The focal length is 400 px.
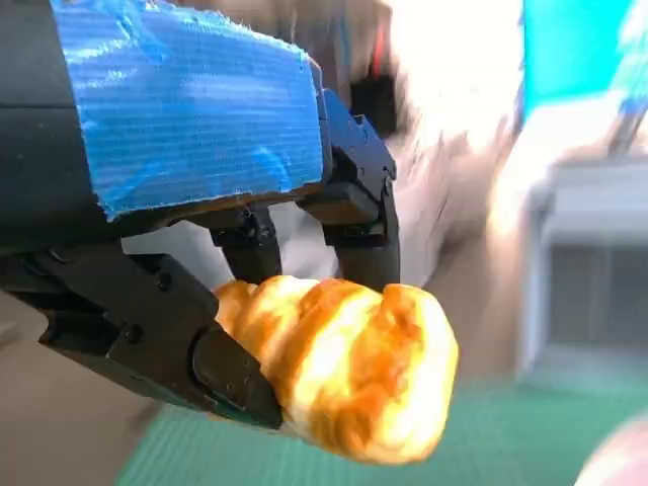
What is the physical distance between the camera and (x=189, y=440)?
0.292m

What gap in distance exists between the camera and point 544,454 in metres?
0.238

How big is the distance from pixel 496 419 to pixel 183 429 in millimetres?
229

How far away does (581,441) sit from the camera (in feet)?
0.793

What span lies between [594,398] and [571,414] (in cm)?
2.6

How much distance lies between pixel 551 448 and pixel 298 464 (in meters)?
0.159

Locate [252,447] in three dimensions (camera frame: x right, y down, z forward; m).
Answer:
(-0.049, 0.142, 0.278)

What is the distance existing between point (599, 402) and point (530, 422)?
5.3 centimetres

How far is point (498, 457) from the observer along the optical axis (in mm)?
241

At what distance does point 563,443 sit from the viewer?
9.54 inches

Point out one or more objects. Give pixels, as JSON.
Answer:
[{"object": "bread", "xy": [349, 370]}]

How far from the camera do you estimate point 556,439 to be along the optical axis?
0.246 metres

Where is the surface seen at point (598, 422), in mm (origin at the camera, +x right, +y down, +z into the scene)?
(178, 114, 253)

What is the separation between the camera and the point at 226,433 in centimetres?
29.3

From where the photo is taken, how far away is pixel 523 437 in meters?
0.251
